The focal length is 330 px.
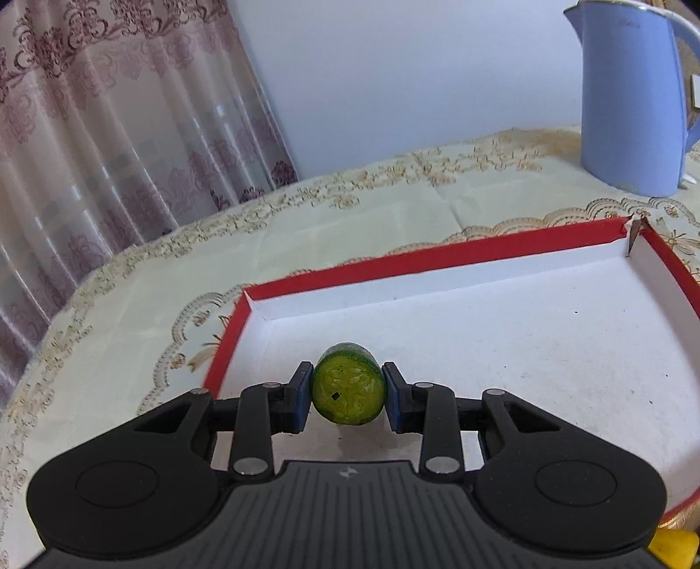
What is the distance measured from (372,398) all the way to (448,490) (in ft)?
0.23

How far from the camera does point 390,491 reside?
2.11 inches

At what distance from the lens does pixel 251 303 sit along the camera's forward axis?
0.807 ft

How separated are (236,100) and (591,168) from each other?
1.09m

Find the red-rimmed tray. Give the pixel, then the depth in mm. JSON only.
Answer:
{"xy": [438, 256], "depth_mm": 216}

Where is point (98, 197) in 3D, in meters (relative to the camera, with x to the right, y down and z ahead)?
(-0.635, -0.238, 0.628)

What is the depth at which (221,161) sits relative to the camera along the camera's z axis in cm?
97.3

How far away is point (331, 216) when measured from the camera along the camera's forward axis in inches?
14.40

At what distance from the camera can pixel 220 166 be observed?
3.200 feet

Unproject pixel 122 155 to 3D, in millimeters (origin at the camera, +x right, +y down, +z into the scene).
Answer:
(-585, -351, 648)

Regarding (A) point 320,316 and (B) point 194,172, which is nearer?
(A) point 320,316

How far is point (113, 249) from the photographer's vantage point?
0.67 meters

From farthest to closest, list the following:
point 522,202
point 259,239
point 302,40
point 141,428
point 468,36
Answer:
point 302,40 → point 468,36 → point 259,239 → point 522,202 → point 141,428

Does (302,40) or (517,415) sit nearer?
(517,415)

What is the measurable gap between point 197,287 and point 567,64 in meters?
1.07

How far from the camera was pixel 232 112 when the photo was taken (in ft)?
3.15

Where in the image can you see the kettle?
[630, 96]

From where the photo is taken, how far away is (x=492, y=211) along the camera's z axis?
291mm

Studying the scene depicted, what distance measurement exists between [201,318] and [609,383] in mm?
329
